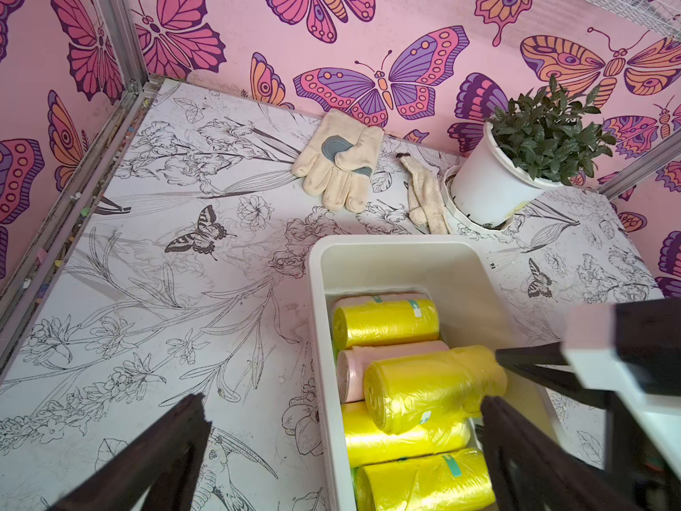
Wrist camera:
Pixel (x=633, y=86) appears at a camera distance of 22.4 inches.
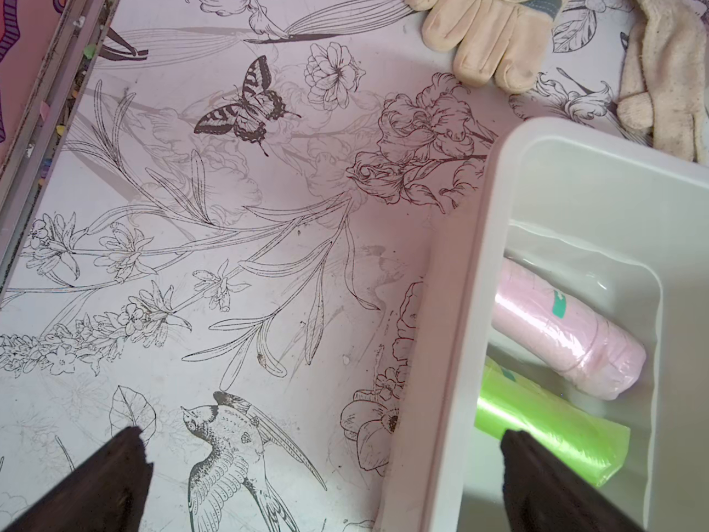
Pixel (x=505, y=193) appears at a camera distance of 7.1 inches.
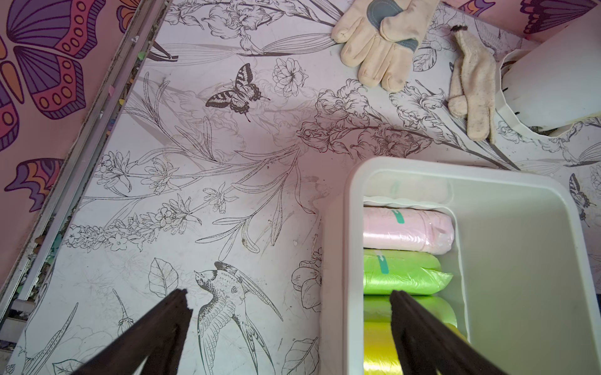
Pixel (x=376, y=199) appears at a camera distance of 10.0 inches.
